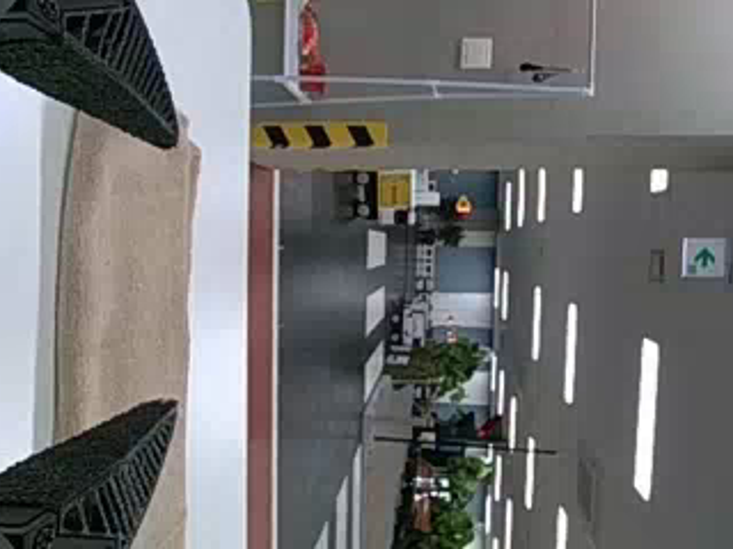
Looking through the camera, point (392, 65) is about 6.8 ft away.
Looking through the camera, point (271, 243) is about 10.3 ft away.
Looking through the camera, point (564, 282) is about 22.2 ft away.
Looking through the camera, point (264, 488) is about 10.3 ft away.
Looking through the camera, point (234, 435) is about 2.0 ft away.
Looking through the camera, point (619, 312) is about 15.0 ft away.
Point (35, 204) lies at roughly 1.0 ft from the camera.
The estimated distance from point (392, 65) to point (234, 435) is 6.0 ft.
